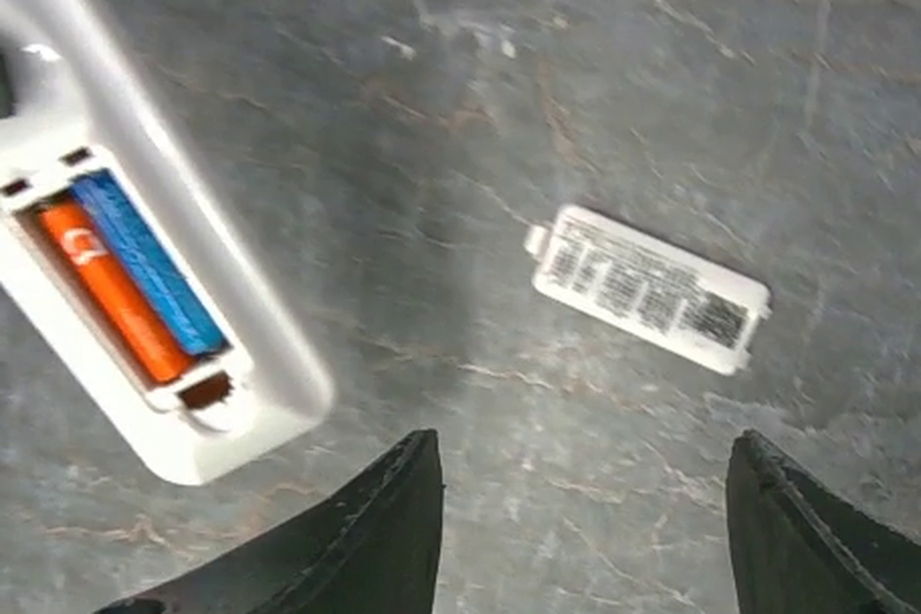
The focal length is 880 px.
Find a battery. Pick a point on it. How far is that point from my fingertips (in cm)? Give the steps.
Where the fingertips would meet: at (584, 447), depth ≈ 15.0 cm
Battery: at (65, 223), depth ≈ 17.9 cm
Forward = object depth − fingertip depth = 17.9 − 15.0 = 2.9 cm
Right of the fingertips ≈ -10.7 cm
Down from the fingertips ≈ -4.3 cm
Straight-line distance = √(forward² + right² + down²) = √(2.9² + (-10.7)² + (-4.3)²) = 11.9 cm
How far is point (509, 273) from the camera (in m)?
0.235
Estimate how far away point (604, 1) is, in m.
0.222
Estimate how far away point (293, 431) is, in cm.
20.2
